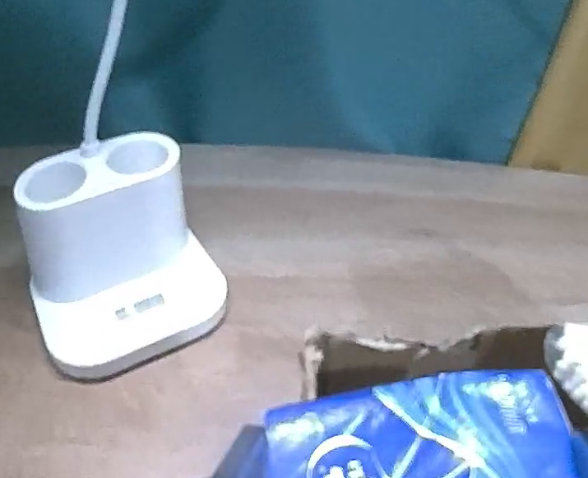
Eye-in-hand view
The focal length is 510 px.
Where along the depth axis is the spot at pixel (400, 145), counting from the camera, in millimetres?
around 425 millimetres
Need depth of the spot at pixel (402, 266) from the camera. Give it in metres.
around 0.307 metres
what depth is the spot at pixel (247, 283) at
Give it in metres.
around 0.288 metres
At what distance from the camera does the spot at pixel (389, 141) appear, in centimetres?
around 42.1 centimetres
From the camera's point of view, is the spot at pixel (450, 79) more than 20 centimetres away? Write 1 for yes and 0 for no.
1
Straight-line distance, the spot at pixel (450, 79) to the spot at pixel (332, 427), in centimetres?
around 34.2 centimetres
